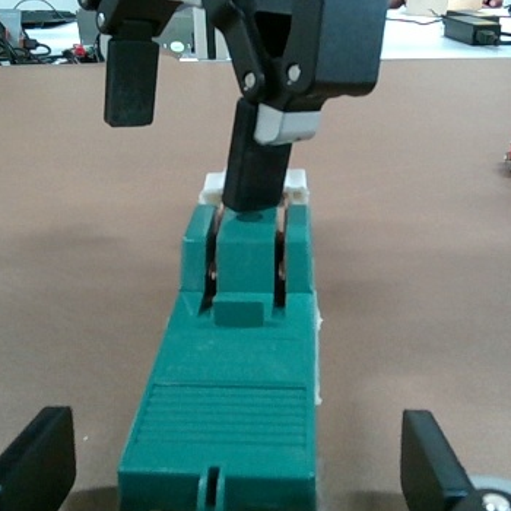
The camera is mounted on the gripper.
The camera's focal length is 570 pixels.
Relative to where the gripper currently aims, the load switch near (224, 413) lies 0 centimetres to the left and 2 centimetres up.
The camera sees the load switch near (224, 413) at a depth of 13 centimetres.
